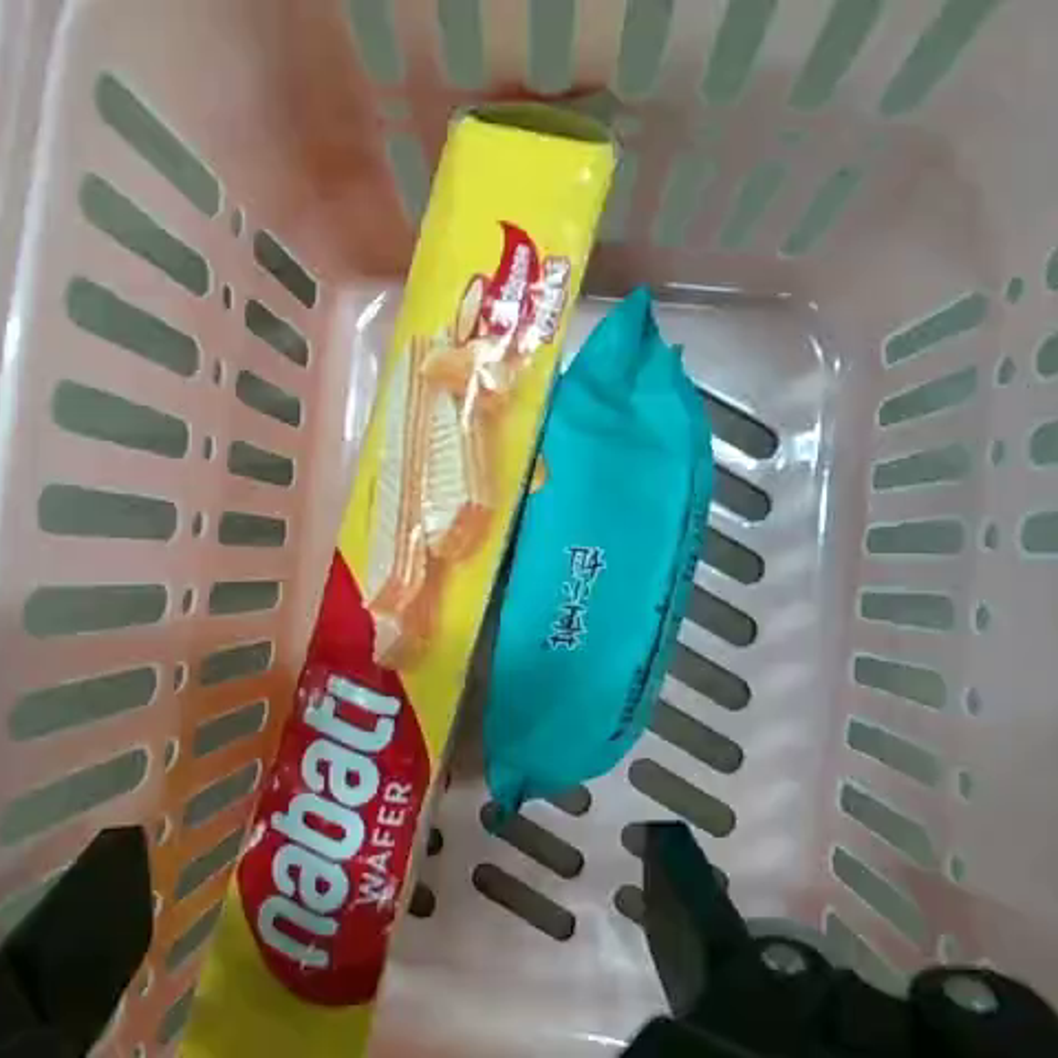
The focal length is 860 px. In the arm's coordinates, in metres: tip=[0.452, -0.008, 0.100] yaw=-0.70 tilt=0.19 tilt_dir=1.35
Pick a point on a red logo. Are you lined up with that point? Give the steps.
Red logo: at (333, 827)
Spot straight below the gripper: (405, 828)
Gap right in the picture ~ -0.013 m
Gap up in the picture ~ 0.000 m
Picture right, in the arm's axes = (cos(yaw), sin(yaw)) = (cos(-0.70), sin(-0.70)) = (0.765, -0.644)
Picture up, in the arm's axes = (-sin(yaw), cos(yaw)) = (0.644, 0.765)
Move = gap right * picture right + gap up * picture up = -0.013 * (0.765, -0.644) + 0.000 * (0.644, 0.765) = (-0.010, 0.008) m
New position = tip + move = (0.452, -0.008) + (-0.010, 0.008) = (0.442, 0.000) m
Length of the move = sqrt((-0.010)**2 + 0.008**2) = 0.013 m
Lined up (within 0.02 m)? 0.013 < 0.02, so yes
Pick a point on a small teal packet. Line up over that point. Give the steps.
Small teal packet: at (600, 583)
Spot straight below the gripper: (405, 828)
Gap right in the picture ~ 0.039 m
Gap up in the picture ~ 0.045 m
Picture right, in the arm's axes = (cos(yaw), sin(yaw)) = (cos(-0.70), sin(-0.70)) = (0.765, -0.644)
Picture up, in the arm's axes = (-sin(yaw), cos(yaw)) = (0.644, 0.765)
Move = gap right * picture right + gap up * picture up = 0.039 * (0.765, -0.644) + 0.045 * (0.644, 0.765) = (0.059, 0.009) m
New position = tip + move = (0.452, -0.008) + (0.059, 0.009) = (0.511, 0.001) m
Length of the move = sqrt(0.059**2 + 0.009**2) = 0.060 m
Already lined up (within 0.02 m)? 0.060 >= 0.02, so no
